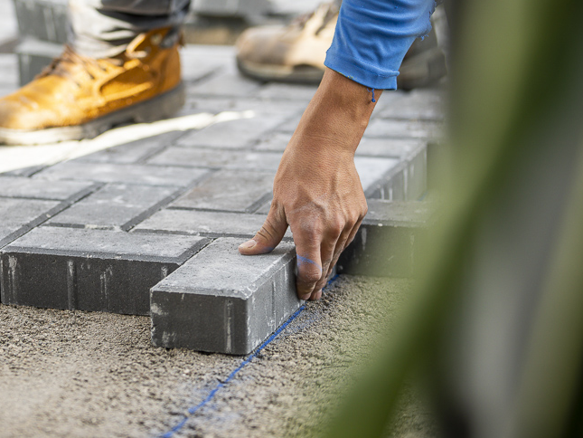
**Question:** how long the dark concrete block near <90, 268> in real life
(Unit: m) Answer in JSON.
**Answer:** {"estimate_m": 0.19}

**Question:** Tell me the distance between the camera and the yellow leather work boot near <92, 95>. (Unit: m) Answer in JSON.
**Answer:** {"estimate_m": 1.79}

